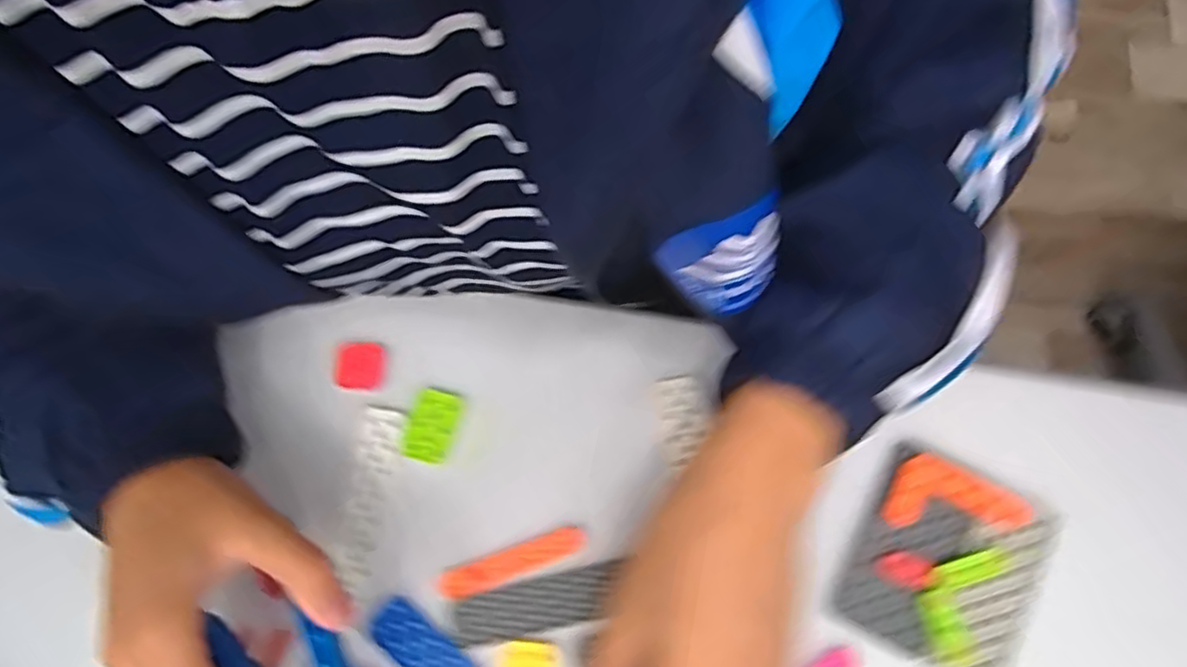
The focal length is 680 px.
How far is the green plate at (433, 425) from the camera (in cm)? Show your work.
Endpoints: (443, 389), (419, 461)
True span: about 4.0 cm
Apparent span = sqrt((443 - 419)^2 + (461 - 389)^2) = 76 px
Distance from the camera = focal length * true span / apparent span = 680 * 4.0 / 76 = 35.8 cm
